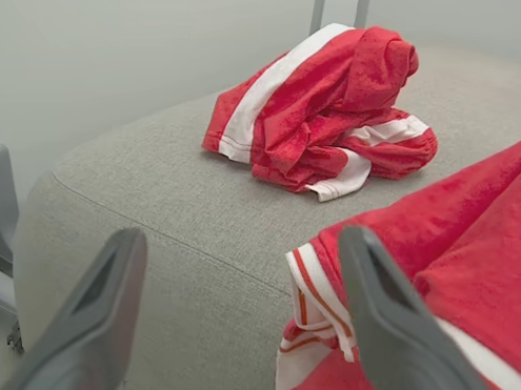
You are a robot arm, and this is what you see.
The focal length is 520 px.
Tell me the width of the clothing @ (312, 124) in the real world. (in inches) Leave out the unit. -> 6.9
